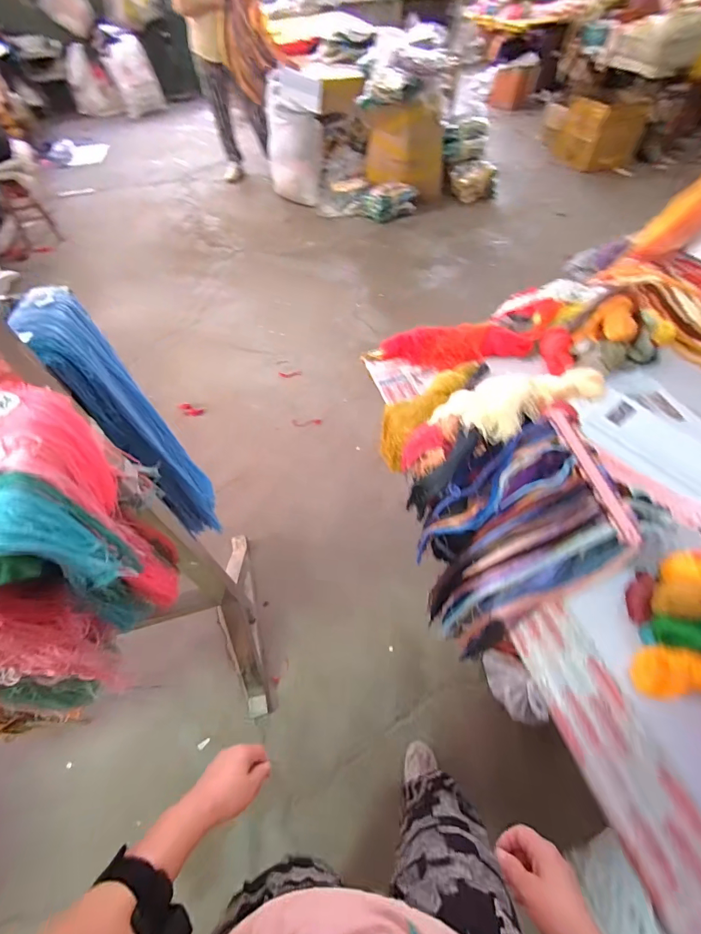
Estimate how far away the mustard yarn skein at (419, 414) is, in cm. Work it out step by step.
Edge pixels: (471, 363), (387, 466)
True size ≈ 34.0 cm
Size in pixels = √((471 − 387)² + (466 − 363)²) = 133 px
Focal length ≈ 390 px
Distance = focal length × true size ÷ size in pixels = 390 × 34.0 ÷ 133 = 99.7 cm
